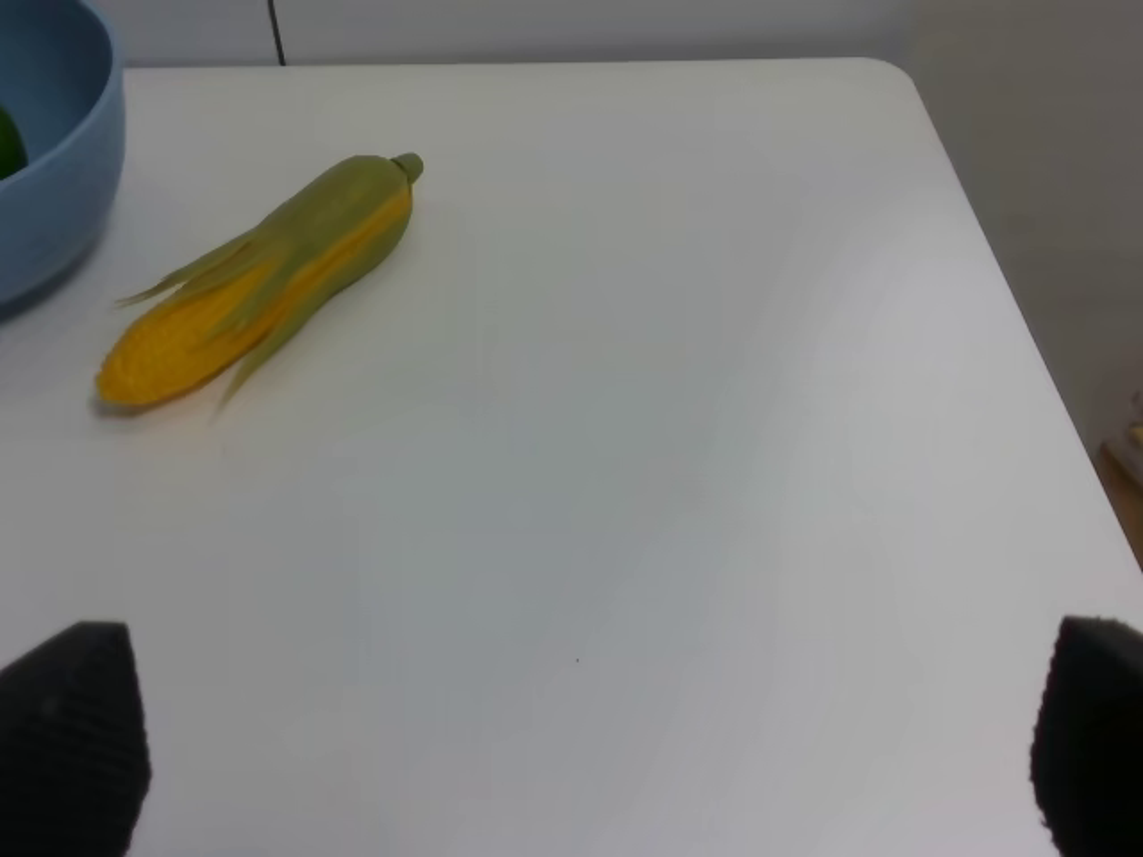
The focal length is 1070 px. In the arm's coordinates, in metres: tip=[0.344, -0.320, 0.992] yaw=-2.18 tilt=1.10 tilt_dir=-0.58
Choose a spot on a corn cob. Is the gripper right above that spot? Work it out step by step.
Corn cob: at (252, 293)
Going straight down, the gripper lands: below the picture
Offset right in the picture ≈ -0.151 m
Offset up in the picture ≈ 0.296 m
Picture right, in the arm's axes = (cos(yaw), sin(yaw)) = (cos(-2.18), sin(-2.18)) = (-0.572, -0.820)
Picture up, in the arm's axes = (-sin(yaw), cos(yaw)) = (0.820, -0.572)
Move = offset right * picture right + offset up * picture up = -0.151 * (-0.572, -0.820) + 0.296 * (0.820, -0.572) = (0.329, -0.045) m
New position = tip + move = (0.344, -0.320) + (0.329, -0.045) = (0.673, -0.365) m
Distance to move = sqrt(0.329^2 + (-0.045)^2) = 0.332 m
Lined up (within 0.02 m)? 0.332 >= 0.02, so no
